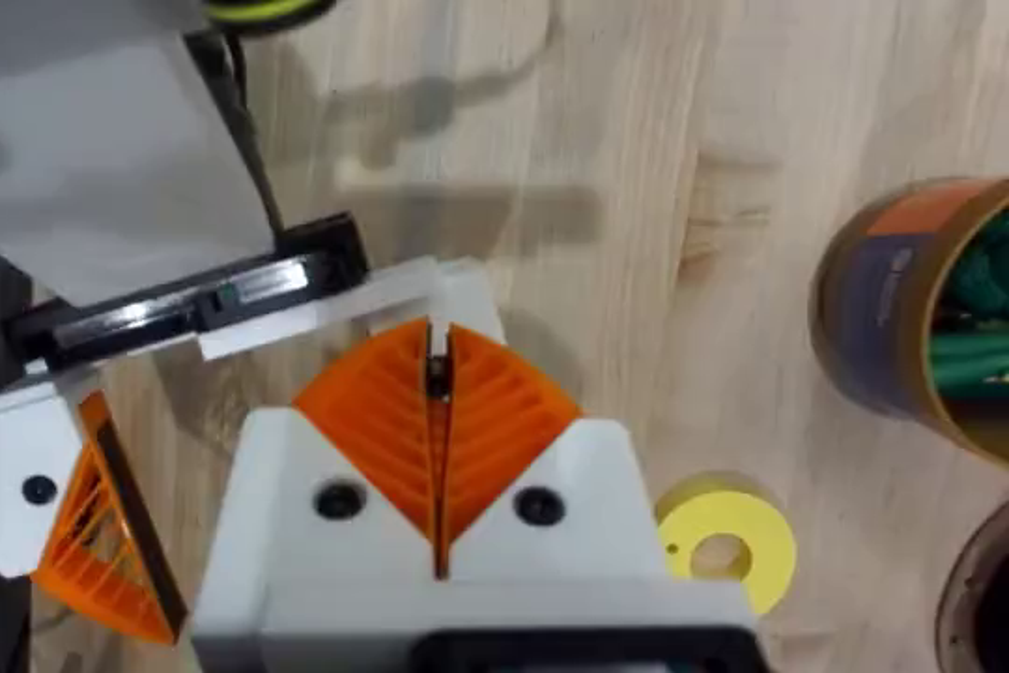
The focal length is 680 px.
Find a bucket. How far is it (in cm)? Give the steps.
Location: (894, 249)
Edge pixels: (909, 187), (909, 417)
Size in the image = 417 − 187 = 230 px
True size ≈ 12.2 cm
Distance = focal length × true size ÷ size in the image = 680 × 12.2 ÷ 230 = 36.1 cm
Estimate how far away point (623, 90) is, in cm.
36.9
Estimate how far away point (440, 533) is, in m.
0.136
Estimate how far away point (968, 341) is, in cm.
33.6
